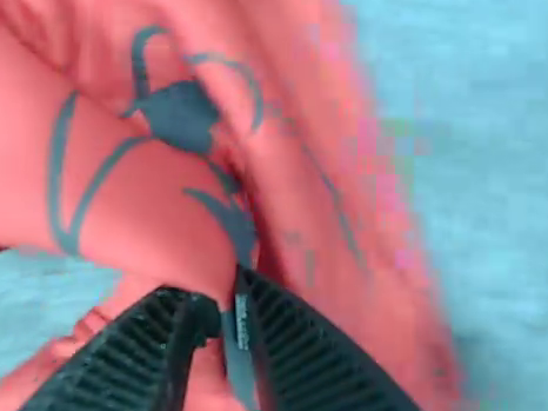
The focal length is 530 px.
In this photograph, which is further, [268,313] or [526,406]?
[526,406]

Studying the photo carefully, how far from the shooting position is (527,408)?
0.20 m

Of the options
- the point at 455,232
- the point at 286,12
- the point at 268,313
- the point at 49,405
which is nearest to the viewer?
the point at 49,405

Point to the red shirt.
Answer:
[65,153]

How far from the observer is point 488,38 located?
15.8cm

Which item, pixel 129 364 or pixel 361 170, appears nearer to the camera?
pixel 129 364

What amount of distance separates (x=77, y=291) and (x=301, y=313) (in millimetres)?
107

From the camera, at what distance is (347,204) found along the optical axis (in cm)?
16.6

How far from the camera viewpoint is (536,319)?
0.19m

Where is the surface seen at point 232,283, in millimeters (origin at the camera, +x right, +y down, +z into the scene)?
(-10, 19, 133)

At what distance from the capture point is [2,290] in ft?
0.63

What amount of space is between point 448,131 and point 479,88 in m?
0.01

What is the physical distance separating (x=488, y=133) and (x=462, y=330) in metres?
0.07

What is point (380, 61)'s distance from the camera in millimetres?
162

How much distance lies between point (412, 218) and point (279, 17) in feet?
0.25

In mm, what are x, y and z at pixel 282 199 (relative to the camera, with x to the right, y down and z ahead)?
(3, -2, 153)

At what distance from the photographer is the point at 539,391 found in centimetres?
19.9

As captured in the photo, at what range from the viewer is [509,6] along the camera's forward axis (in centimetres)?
15.5
